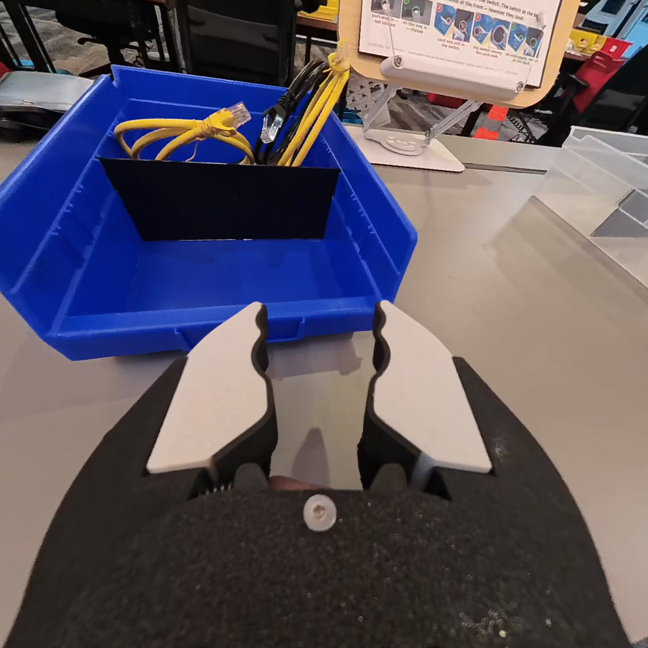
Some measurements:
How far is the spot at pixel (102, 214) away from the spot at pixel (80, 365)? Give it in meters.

Going straight from the spot at pixel (102, 214) to the spot at pixel (80, 365) covers 0.113 meters.

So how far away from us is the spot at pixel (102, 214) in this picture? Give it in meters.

The spot at pixel (102, 214) appears at a camera distance of 0.205 meters.

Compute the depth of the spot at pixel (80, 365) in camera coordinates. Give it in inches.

The spot at pixel (80, 365) lies at roughly 7.4 inches from the camera.

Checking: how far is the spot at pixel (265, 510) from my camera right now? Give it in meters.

The spot at pixel (265, 510) lies at roughly 0.049 meters from the camera.

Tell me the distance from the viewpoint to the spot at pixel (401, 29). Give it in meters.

The depth of the spot at pixel (401, 29) is 0.349 meters.

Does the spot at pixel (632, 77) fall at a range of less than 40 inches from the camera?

No.

